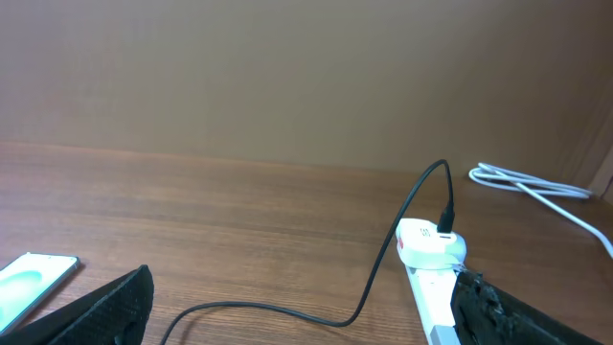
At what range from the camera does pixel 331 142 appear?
0.631 meters

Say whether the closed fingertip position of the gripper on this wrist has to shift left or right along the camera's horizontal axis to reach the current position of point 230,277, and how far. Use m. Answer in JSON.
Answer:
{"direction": "left", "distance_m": 0.082}

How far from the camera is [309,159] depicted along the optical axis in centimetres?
65.0

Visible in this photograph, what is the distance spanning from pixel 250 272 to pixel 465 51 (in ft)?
1.689

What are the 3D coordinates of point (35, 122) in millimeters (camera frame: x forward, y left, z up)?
(641, 557, 103)

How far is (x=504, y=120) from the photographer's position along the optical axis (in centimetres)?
59.6

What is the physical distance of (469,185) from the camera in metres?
0.612

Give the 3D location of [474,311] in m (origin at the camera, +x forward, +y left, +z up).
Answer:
(0.083, -0.046, -0.038)

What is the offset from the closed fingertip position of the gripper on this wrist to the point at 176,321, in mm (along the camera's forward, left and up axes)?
(200, 121, -108)

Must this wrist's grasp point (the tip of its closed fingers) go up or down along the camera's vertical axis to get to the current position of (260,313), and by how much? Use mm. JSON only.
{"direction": "down", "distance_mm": 107}

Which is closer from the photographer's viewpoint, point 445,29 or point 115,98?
point 445,29

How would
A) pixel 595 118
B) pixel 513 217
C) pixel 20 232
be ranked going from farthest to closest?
pixel 595 118, pixel 513 217, pixel 20 232

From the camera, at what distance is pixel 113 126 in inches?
25.11

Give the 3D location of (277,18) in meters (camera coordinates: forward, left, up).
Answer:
(0.535, 0.045, 0.265)

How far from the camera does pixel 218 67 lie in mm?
577

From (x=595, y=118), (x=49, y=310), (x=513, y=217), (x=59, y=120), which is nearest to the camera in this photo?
(x=49, y=310)

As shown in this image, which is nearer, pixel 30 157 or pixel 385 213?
pixel 385 213

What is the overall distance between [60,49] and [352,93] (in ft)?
1.813

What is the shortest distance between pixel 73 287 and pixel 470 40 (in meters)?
0.674

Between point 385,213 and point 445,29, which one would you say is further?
point 445,29

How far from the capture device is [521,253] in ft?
1.395

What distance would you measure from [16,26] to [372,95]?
2.170 feet

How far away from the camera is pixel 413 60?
21.90 inches

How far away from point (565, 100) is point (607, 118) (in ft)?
0.308

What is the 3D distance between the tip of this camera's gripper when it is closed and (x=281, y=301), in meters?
0.253

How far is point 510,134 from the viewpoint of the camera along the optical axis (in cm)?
60.8

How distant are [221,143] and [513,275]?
53.7cm
